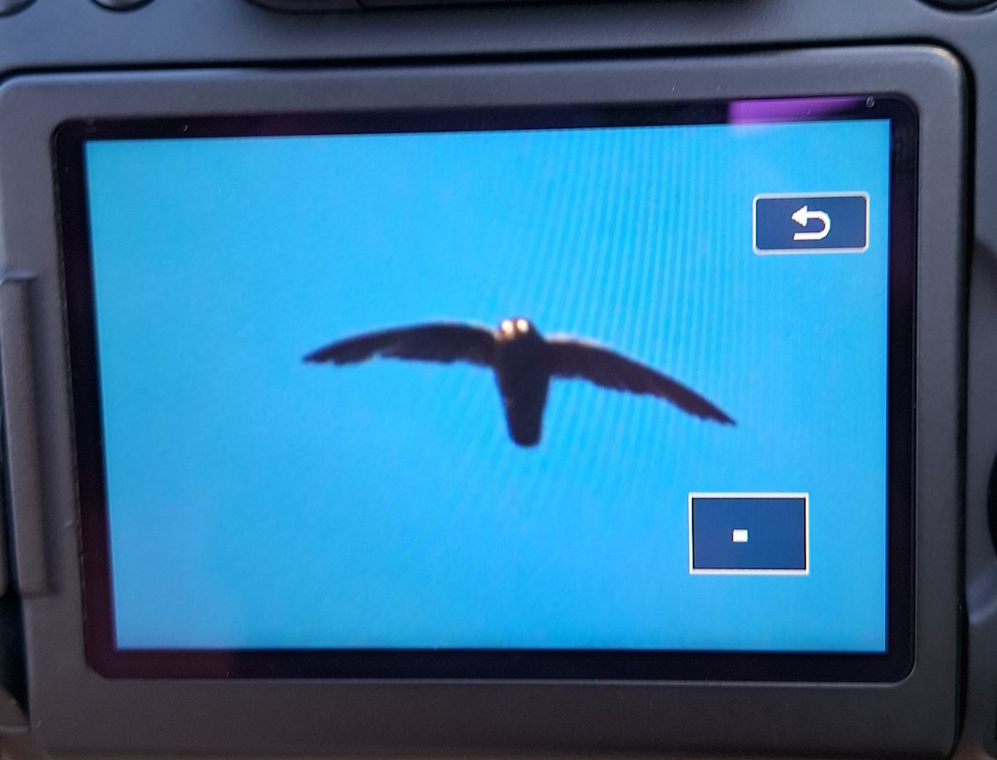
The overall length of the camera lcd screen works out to 2.6 inches.
